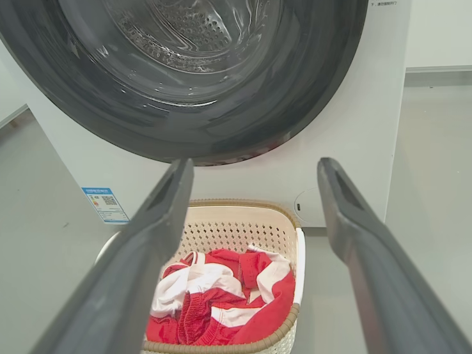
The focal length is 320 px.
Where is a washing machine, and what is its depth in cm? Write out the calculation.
Location: (199, 22)
Edges: (6, 65), (404, 65)
Size in pixels = 404 - 6 = 398 px
Real size ≈ 61.2 cm
Distance = focal length * real size / size in pixels = 320 * 61.2 / 398 = 49.2 cm
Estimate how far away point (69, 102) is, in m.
0.50
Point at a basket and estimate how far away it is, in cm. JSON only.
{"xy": [228, 223], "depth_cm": 55.3}
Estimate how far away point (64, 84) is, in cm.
48.5
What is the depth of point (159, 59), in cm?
50.9
